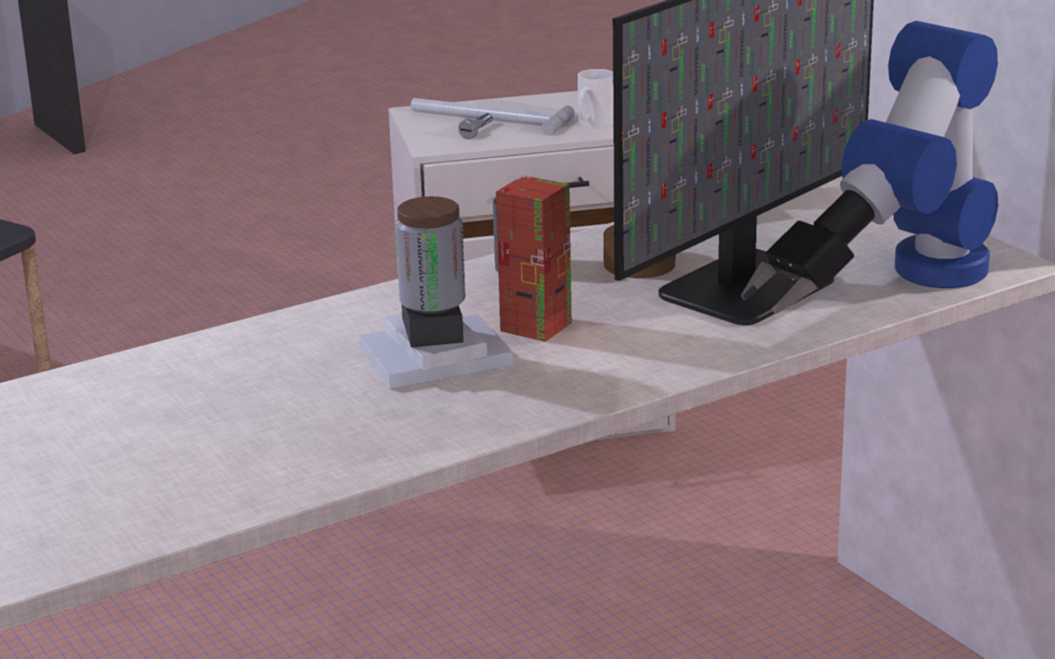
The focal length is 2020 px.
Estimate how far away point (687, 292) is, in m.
2.82
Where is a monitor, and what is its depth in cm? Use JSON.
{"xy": [729, 133], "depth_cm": 271.2}
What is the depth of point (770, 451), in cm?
405.9
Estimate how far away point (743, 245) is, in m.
2.83
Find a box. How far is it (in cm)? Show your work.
Pixel: (534, 257)
Edges: (532, 177), (537, 340)
Size in pixels = √((537 − 532)² + (340 − 177)²) = 163 px
Physical size ≈ 21.9 cm
Distance from the camera = focal length × physical size ÷ size in pixels = 2020 × 21.9 ÷ 163 = 271.4 cm
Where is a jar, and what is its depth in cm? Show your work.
Pixel: (430, 254)
Edges: (427, 196), (433, 312)
Size in pixels = √((433 − 427)² + (312 − 196)²) = 116 px
Physical size ≈ 14.9 cm
Distance from the camera = focal length × physical size ÷ size in pixels = 2020 × 14.9 ÷ 116 = 259.5 cm
